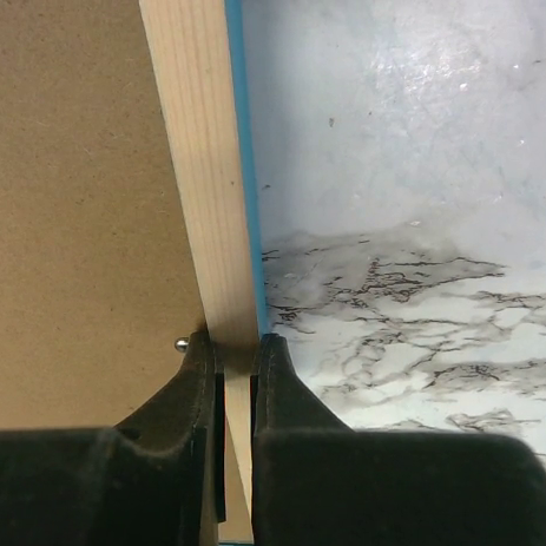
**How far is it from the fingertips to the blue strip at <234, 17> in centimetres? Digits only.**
9.3

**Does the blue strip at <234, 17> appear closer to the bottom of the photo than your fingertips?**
no

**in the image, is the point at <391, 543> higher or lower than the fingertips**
lower

